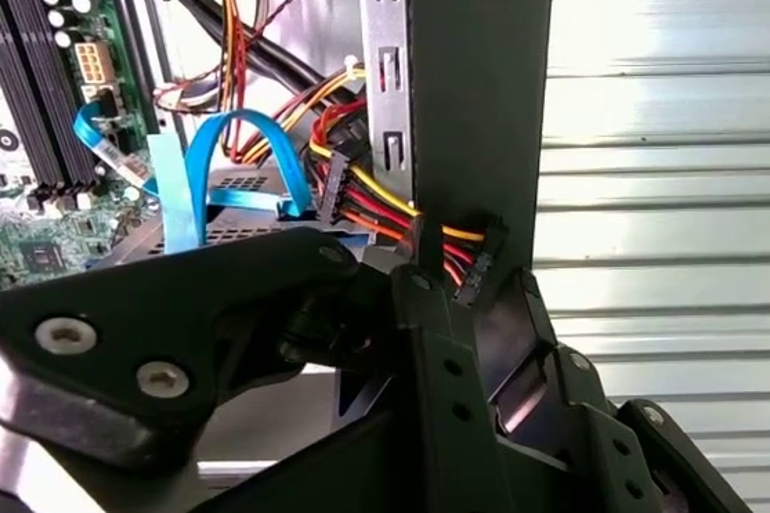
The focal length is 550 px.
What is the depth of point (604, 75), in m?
0.308
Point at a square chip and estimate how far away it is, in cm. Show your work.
Position in the image: (43, 256)
Edges: (24, 257), (61, 257)
Apparent span = 61 − 24 = 37 px
Physical span ≈ 2.4 cm
Distance from the camera = focal length × physical span / apparent span = 550 × 2.4 / 37 = 35.7 cm
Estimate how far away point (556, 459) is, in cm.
10.0
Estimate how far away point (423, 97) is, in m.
0.149
